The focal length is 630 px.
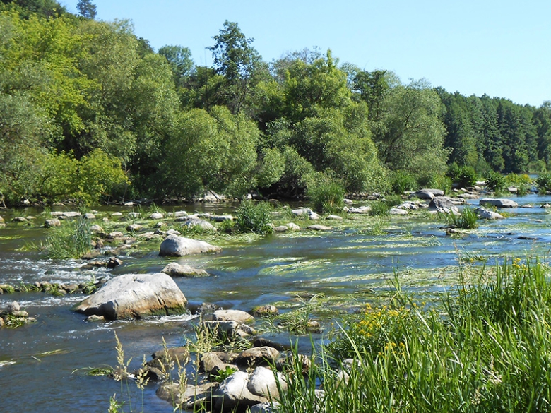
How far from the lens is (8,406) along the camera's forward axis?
597 centimetres

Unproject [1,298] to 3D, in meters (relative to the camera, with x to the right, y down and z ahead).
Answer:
(-4.68, 1.57, 10.92)

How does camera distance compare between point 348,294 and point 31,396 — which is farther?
point 348,294

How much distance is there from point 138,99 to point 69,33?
5945mm

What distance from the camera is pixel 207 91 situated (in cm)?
4806

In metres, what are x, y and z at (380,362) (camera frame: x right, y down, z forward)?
(0.67, 1.00, 4.00)

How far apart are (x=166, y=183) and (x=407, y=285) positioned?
29000mm

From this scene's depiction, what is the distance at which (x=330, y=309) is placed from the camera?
30.4ft

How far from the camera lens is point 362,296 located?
9785 millimetres

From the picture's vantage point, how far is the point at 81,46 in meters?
39.3

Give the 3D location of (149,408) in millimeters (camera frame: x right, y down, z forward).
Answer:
(-1161, 1865, 5839)

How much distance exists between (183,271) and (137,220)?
1139cm

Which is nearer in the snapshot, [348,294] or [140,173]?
[348,294]

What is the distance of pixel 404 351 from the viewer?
4489 millimetres

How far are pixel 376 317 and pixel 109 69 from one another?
3582 cm

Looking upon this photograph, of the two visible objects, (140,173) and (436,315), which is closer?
(436,315)

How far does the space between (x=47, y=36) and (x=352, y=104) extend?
21776mm

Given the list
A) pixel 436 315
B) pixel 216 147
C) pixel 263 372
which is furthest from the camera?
pixel 216 147

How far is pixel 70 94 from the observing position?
1369 inches

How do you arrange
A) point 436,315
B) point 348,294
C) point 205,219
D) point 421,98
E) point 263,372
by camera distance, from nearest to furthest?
point 436,315 < point 263,372 < point 348,294 < point 205,219 < point 421,98

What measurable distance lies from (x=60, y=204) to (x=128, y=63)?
11201 millimetres

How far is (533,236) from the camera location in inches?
699

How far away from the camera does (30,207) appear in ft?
102
